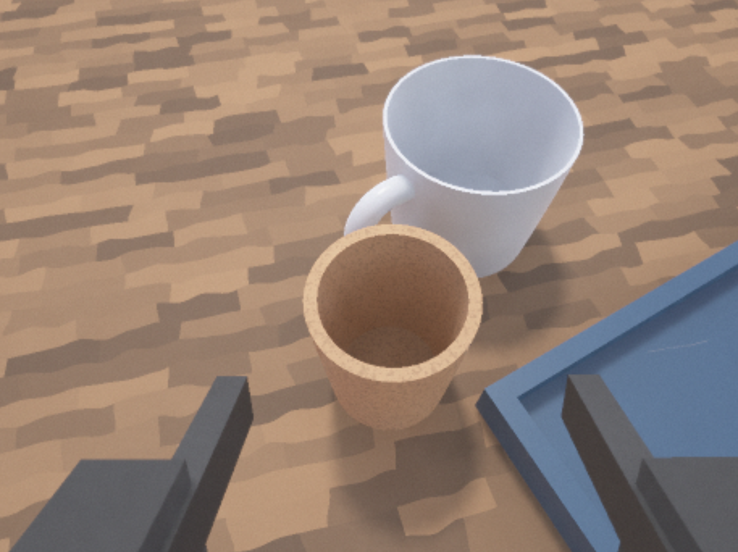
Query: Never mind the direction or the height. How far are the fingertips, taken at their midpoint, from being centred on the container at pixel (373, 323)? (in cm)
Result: 3.4
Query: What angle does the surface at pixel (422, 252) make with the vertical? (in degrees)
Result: 2
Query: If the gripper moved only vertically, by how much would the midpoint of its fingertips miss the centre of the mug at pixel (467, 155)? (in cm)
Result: 11.4
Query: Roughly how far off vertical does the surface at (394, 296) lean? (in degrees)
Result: 3
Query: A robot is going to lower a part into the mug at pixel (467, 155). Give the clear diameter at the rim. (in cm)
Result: 7.1
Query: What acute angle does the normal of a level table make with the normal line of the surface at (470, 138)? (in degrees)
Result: 85
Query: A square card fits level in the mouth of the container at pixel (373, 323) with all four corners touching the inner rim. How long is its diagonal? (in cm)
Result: 4.4
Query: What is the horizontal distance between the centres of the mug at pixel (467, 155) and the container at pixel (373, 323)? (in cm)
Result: 8.3
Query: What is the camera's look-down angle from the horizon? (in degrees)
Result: 59
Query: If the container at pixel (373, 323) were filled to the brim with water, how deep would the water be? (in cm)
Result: 6.2
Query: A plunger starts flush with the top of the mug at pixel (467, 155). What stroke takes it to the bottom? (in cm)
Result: 6.0
